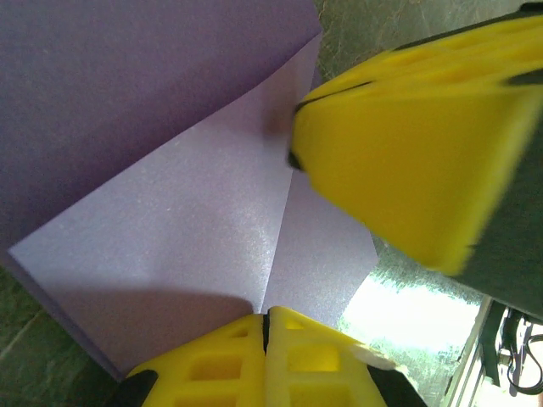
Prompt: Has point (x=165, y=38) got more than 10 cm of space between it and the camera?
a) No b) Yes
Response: a

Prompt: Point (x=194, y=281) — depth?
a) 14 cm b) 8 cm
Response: b

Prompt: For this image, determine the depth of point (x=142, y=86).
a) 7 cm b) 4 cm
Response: a

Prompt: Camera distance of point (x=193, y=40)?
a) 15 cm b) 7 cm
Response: b

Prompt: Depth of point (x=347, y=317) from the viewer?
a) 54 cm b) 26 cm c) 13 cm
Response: c

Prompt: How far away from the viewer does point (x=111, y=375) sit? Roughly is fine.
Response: 7 cm

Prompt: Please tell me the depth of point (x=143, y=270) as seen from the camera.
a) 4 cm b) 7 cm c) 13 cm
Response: b

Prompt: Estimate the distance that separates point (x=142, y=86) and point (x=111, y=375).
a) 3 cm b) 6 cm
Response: b

